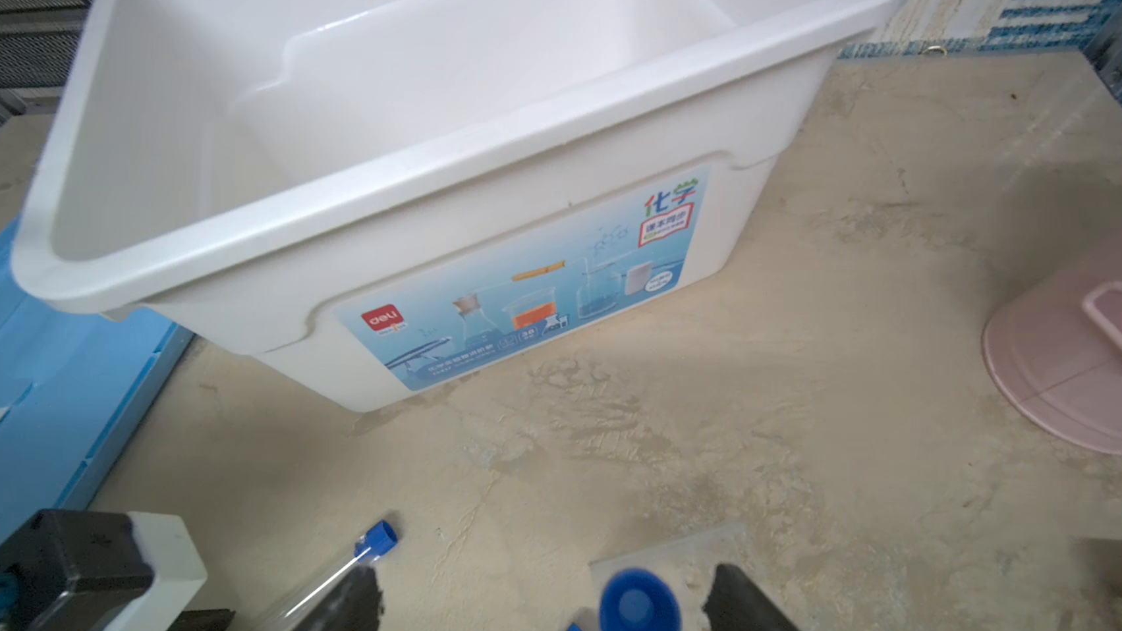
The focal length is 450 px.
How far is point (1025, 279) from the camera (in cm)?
28.2
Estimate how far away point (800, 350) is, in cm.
27.9
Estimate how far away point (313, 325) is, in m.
0.20
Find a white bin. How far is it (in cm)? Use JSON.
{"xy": [391, 163], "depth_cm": 13.8}
